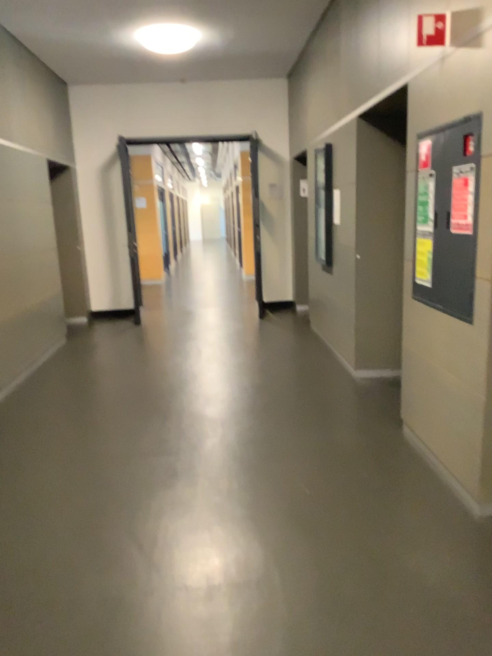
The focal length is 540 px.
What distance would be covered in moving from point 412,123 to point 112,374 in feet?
10.9

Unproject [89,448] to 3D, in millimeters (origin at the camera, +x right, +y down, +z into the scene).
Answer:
(-992, 772, 3393)

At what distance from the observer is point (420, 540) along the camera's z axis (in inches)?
91.4

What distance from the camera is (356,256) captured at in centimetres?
435

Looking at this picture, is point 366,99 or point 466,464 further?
point 366,99

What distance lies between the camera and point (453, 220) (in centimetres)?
252

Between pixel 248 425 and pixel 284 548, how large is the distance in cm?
139

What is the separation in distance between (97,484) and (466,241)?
225 centimetres

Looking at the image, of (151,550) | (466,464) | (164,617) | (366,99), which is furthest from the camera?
(366,99)

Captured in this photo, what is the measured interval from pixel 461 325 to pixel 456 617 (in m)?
1.22

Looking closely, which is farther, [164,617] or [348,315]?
[348,315]

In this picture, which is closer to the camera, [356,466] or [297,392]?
[356,466]

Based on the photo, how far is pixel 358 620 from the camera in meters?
1.90

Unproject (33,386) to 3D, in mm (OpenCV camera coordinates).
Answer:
(-1872, 533, 4711)

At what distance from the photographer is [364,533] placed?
2.40 metres

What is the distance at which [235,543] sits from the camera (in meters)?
2.37

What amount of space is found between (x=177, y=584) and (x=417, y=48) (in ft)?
9.10

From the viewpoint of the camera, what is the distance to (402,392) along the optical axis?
3.43 metres

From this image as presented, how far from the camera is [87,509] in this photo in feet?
8.79

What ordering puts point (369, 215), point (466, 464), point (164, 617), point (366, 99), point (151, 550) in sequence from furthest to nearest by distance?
point (369, 215) > point (366, 99) > point (466, 464) > point (151, 550) > point (164, 617)

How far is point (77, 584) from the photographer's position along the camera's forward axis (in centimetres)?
215

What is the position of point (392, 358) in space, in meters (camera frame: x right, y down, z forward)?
(1.20, 0.27, 4.45)

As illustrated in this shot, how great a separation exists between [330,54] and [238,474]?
3779mm
